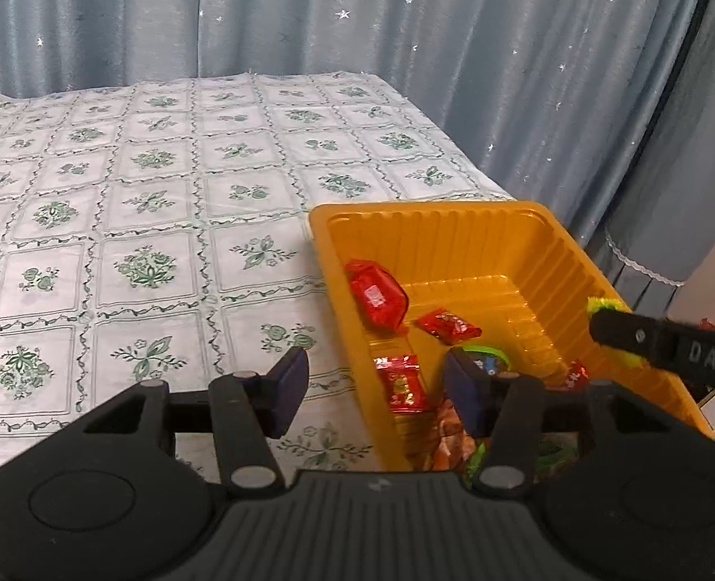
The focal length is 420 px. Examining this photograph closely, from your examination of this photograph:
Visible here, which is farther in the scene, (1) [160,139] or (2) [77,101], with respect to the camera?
(2) [77,101]

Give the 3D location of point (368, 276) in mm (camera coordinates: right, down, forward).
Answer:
(7, -10, 286)

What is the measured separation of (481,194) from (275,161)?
23.3cm

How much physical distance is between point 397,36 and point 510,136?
494 mm

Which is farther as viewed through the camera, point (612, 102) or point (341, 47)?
point (612, 102)

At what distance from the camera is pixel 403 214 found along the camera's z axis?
313 millimetres

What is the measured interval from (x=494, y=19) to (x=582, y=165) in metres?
0.60

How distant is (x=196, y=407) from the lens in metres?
0.09

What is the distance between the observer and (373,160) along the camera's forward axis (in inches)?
18.88

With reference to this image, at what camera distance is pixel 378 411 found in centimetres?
19.7

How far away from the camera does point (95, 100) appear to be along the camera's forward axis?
51.0 cm

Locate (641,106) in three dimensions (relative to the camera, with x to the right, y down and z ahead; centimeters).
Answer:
(82.9, -52.2, 94.7)

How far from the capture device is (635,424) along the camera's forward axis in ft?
0.25

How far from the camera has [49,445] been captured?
2.39 inches

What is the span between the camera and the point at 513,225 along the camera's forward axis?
34.9 cm

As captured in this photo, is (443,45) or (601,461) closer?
(601,461)

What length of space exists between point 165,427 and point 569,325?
311 millimetres

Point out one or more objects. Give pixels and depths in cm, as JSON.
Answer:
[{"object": "tablecloth", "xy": [122, 245], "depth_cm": 32.4}, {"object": "orange plastic tray", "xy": [508, 231], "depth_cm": 35.1}, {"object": "large red packet", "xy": [377, 294], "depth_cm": 28.6}]
